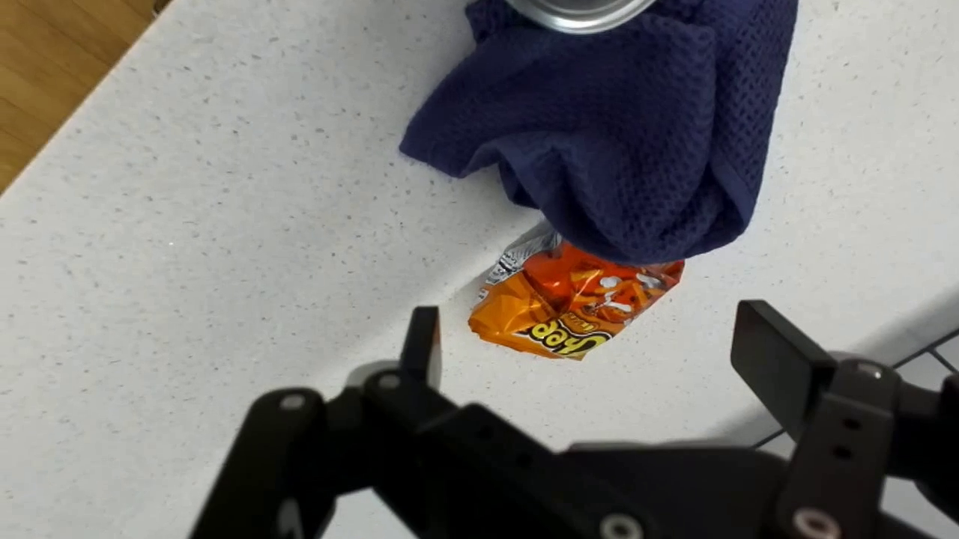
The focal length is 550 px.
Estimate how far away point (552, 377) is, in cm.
41.6
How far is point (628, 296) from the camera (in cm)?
30.3
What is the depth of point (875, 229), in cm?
39.9
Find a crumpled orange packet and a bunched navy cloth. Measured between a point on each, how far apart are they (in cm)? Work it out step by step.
Crumpled orange packet: pixel (574, 302), depth ≈ 29.6 cm
Bunched navy cloth: pixel (622, 128), depth ≈ 22.4 cm
Gap in the image plane ≈ 7.6 cm
Depth gap = 29.6 − 22.4 = 7.2 cm
Straight-line distance = √(gap in the image plane² + depth gap²) = √(7.6² + 7.2²) = 10.5 cm
